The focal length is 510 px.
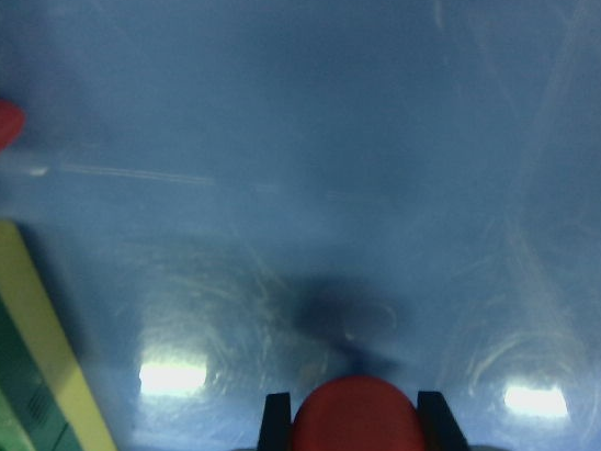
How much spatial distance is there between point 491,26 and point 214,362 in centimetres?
12.2

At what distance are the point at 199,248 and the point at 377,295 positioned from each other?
0.166 ft

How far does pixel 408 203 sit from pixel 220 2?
0.061 meters

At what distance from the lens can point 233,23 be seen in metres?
0.101

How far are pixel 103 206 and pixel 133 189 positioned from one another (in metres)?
0.010

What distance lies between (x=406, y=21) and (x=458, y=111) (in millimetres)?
23

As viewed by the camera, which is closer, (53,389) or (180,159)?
(180,159)

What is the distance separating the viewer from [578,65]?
0.102 m

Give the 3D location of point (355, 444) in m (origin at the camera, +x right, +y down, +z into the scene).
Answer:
(0.015, 0.058, 0.132)

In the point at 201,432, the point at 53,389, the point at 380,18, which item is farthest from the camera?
the point at 201,432

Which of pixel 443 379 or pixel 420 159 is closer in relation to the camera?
pixel 420 159

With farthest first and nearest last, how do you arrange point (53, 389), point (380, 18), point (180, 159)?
point (53, 389), point (180, 159), point (380, 18)

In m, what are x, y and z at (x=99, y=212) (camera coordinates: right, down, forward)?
(-0.051, -0.003, 0.129)

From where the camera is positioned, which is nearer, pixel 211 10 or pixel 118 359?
pixel 211 10

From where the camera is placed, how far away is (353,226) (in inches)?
5.05

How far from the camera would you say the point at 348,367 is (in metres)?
0.160

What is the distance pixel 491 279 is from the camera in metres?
0.136

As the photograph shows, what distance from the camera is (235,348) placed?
0.516ft

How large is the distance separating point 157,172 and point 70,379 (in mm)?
81

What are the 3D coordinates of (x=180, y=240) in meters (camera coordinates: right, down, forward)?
(-0.031, 0.004, 0.134)

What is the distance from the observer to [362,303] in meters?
0.143

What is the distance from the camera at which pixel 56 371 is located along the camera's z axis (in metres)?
0.151

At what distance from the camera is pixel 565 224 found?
0.408 feet
